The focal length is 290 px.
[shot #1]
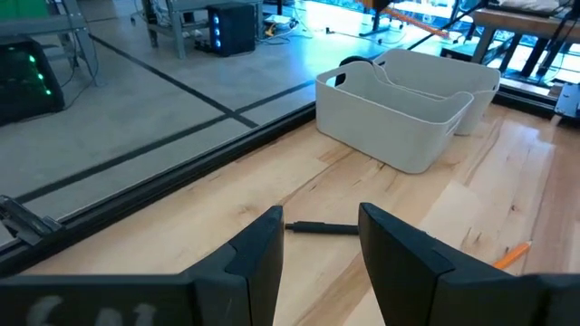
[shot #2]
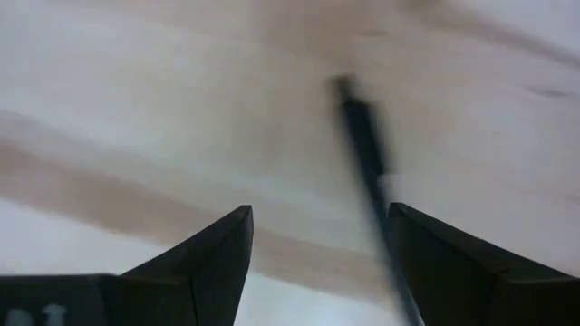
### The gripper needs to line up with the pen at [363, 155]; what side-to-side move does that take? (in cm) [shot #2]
1.7 to the right

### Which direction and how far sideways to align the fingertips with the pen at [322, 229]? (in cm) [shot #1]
1.9 to the right

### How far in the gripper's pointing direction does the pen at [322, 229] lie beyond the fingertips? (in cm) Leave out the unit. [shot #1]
16.2

